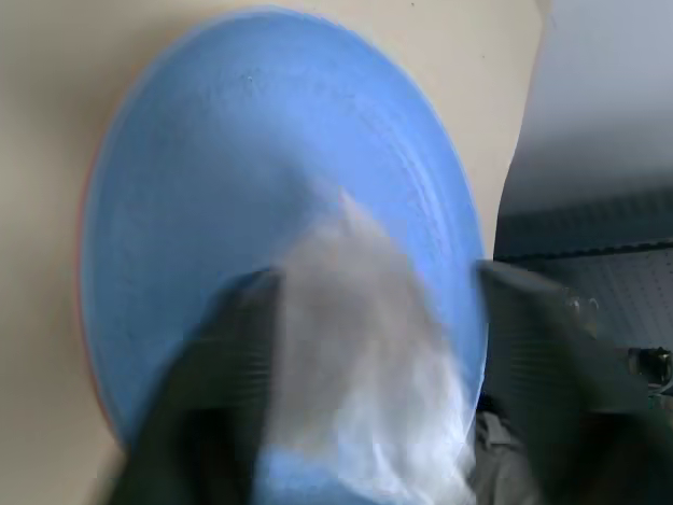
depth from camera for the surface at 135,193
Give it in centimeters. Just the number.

12.2

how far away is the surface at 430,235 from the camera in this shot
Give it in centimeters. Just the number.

22.9

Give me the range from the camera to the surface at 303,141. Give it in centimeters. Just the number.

17.8

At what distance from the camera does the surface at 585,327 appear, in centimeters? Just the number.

7.3

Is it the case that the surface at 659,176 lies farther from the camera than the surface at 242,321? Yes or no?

yes

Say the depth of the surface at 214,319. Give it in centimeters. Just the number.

7.6

